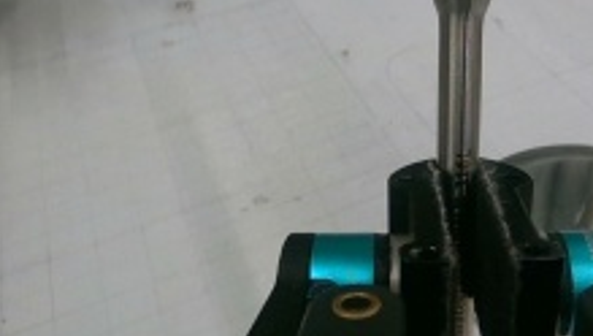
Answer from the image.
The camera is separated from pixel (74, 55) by 48 centimetres.
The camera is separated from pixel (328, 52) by 43 centimetres.
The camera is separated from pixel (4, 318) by 31 centimetres.
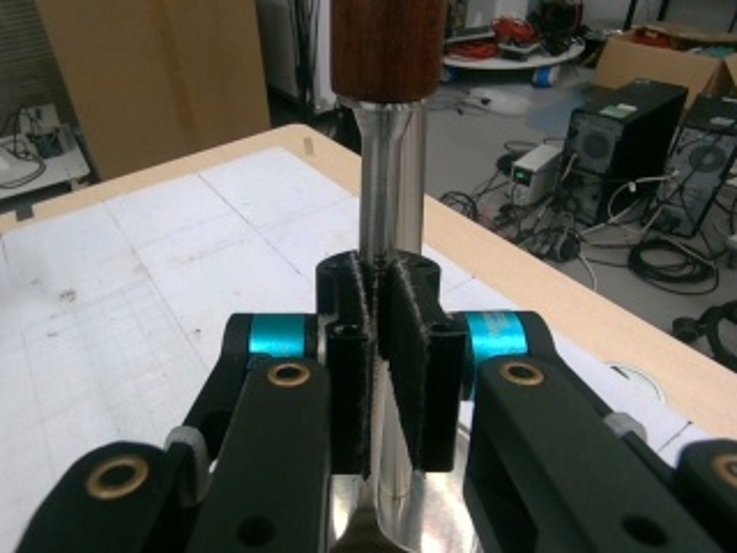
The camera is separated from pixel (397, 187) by 10 centimetres.
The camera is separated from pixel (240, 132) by 212 centimetres.
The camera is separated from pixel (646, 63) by 231 centimetres.
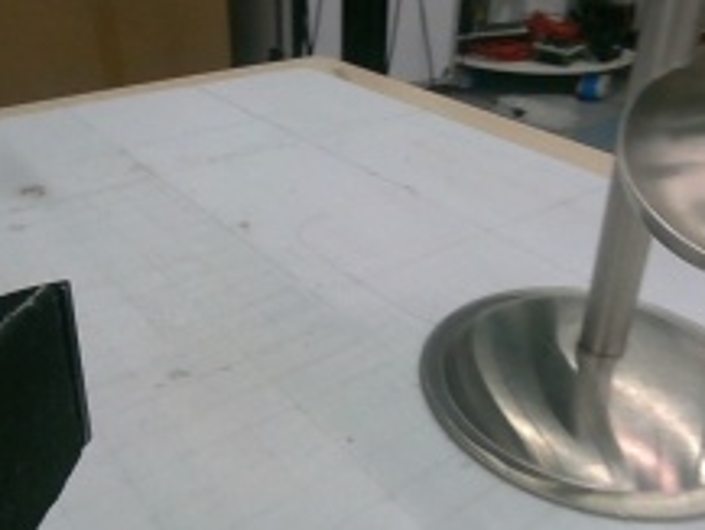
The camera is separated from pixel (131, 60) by 201 centimetres.
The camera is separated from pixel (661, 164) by 18 centimetres.
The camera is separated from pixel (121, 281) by 37 centimetres.
